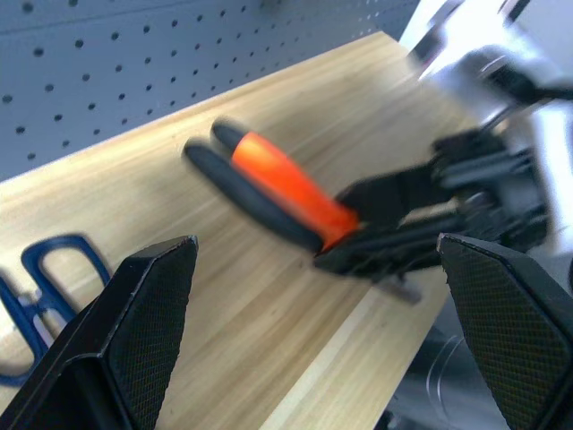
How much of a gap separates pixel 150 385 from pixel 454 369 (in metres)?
0.342

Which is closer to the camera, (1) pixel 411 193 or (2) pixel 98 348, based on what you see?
(2) pixel 98 348

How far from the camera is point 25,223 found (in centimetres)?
23.6

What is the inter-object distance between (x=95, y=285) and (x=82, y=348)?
193 mm

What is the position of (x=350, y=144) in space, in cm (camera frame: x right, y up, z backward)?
(7.1, 7.6, -38.4)

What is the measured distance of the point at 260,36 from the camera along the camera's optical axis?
0.382 metres

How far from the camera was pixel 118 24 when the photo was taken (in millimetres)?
251

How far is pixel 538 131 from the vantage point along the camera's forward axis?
0.133m

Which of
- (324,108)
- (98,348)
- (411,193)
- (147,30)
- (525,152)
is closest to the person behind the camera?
(98,348)

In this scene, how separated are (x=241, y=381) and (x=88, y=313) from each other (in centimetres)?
18.1

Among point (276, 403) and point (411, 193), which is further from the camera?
point (276, 403)

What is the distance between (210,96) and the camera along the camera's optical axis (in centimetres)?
37.3

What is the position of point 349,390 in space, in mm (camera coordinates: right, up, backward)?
(44, -120, -239)

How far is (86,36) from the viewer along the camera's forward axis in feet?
0.784

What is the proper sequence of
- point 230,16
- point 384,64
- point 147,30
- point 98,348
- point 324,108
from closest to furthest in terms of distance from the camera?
point 98,348 → point 147,30 → point 230,16 → point 324,108 → point 384,64

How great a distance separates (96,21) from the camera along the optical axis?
0.778 ft

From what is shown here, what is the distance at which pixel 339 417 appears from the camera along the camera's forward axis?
227mm

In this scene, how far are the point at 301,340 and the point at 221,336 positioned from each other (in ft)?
0.183

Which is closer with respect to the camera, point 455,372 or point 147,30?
point 147,30

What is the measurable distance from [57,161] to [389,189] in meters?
0.243

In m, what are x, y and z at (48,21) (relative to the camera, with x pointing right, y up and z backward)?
(-0.146, 0.119, -0.216)

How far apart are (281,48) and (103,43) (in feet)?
0.755

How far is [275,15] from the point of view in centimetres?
37.9
